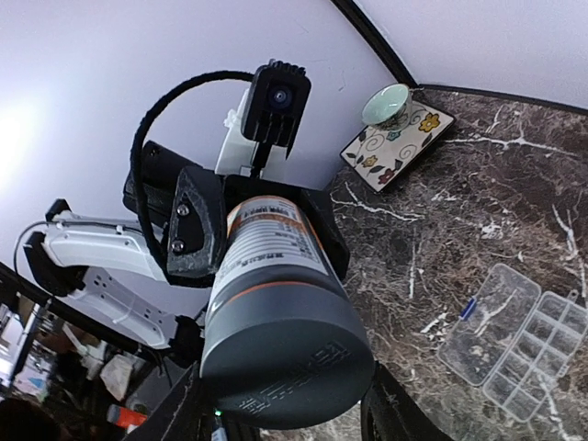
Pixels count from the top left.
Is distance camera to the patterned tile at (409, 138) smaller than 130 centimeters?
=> Yes.
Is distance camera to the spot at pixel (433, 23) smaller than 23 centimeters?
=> No.
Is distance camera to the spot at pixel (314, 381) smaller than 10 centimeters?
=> Yes.
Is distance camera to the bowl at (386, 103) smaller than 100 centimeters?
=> Yes.
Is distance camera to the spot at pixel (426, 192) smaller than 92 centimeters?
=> Yes.
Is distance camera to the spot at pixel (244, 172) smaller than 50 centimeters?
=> Yes.
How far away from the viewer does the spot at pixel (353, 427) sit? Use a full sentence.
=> The spot at pixel (353, 427) lies at roughly 33.7 centimeters from the camera.
